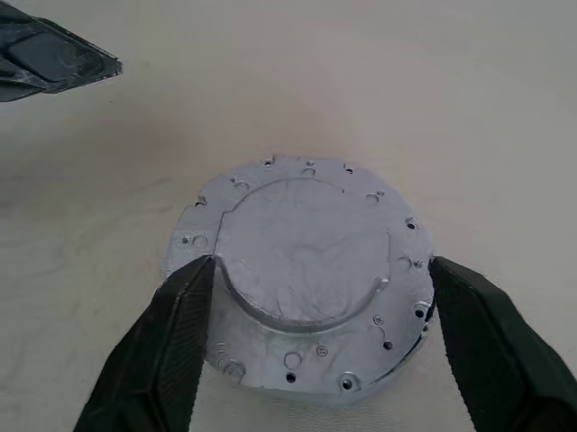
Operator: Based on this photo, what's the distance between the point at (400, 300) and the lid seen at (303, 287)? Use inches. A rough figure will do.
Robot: About 1 inch
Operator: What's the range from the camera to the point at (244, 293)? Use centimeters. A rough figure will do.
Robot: About 10 centimeters
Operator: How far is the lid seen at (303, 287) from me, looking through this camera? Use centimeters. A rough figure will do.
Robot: About 10 centimeters
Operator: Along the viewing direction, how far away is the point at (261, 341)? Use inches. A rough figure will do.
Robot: About 4 inches
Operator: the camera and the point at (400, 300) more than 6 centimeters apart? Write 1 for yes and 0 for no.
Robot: 1
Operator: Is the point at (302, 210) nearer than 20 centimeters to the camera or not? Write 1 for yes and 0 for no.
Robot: 1
